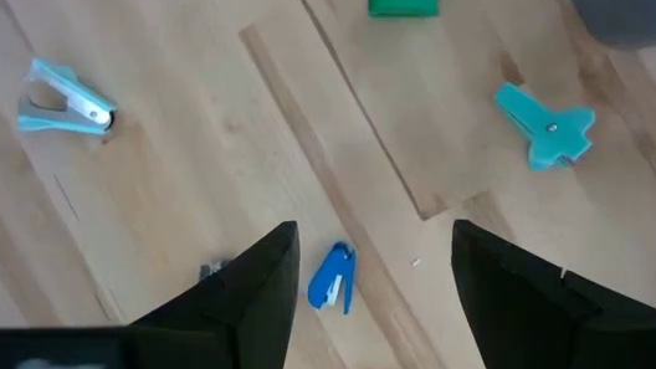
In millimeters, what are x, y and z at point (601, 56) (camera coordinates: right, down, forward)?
(149, -70, 210)

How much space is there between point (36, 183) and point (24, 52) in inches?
3.55

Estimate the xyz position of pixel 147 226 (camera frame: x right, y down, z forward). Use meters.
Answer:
(-0.123, 0.029, 0.280)

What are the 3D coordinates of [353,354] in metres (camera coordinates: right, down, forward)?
(0.017, 0.110, 0.263)

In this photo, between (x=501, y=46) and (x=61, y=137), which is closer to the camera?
(x=501, y=46)

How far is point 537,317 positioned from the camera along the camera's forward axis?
0.073m

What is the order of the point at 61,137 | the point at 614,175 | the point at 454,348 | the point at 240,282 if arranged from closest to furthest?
the point at 240,282 < the point at 614,175 < the point at 454,348 < the point at 61,137

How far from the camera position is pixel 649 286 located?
0.221 metres

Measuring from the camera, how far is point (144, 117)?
27.0 cm

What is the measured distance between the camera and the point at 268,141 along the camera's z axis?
0.255m

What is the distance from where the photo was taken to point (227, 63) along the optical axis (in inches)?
9.99

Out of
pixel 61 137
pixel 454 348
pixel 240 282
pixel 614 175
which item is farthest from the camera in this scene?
pixel 61 137

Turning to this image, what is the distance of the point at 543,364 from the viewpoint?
0.233ft

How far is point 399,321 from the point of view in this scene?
0.254 meters

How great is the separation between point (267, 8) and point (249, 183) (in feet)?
0.355

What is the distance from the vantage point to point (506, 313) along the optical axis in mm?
84

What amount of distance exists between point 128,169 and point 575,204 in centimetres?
28.2

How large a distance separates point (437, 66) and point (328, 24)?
0.069 metres

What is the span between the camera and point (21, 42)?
0.924 ft

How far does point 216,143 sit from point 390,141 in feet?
0.364

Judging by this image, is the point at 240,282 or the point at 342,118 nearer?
the point at 240,282

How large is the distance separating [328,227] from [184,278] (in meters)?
0.108
